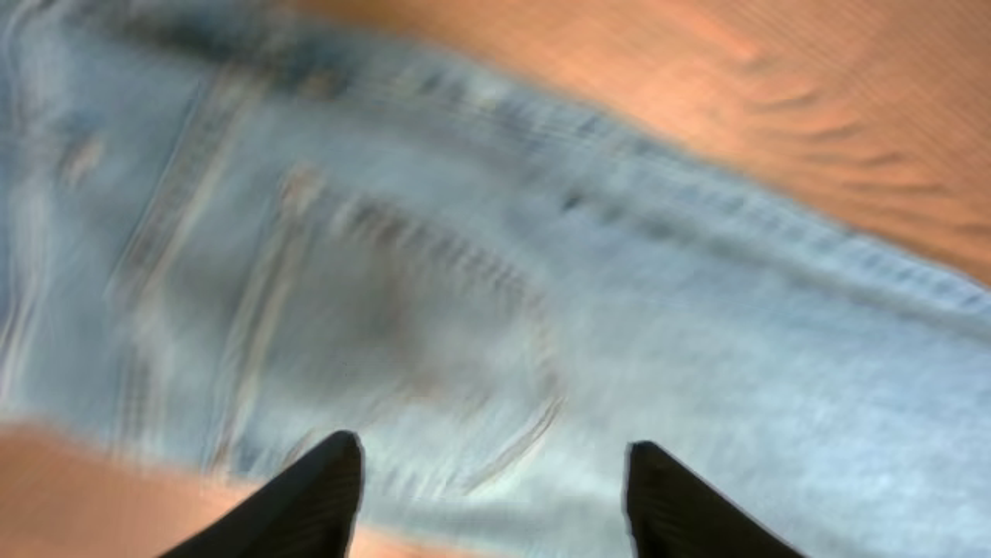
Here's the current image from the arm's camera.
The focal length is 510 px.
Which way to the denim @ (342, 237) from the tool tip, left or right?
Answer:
left
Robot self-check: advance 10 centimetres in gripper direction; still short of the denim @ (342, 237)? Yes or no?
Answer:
yes
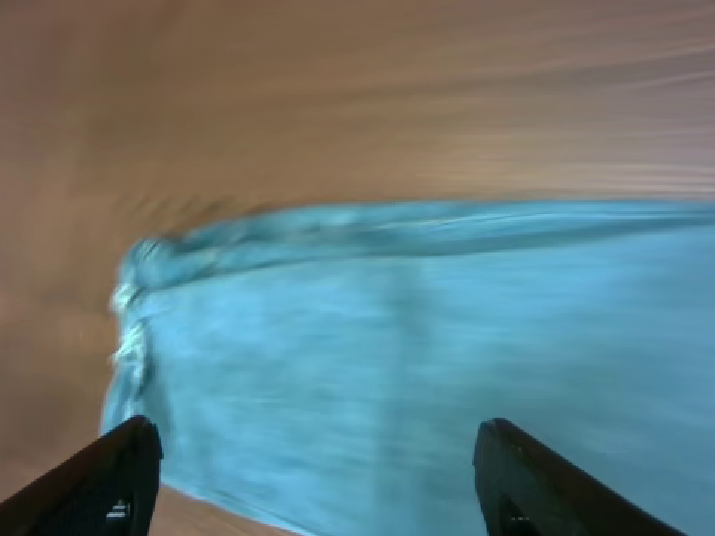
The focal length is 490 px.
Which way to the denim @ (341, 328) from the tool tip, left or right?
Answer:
right
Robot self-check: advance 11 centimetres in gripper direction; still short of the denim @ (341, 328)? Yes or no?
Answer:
yes
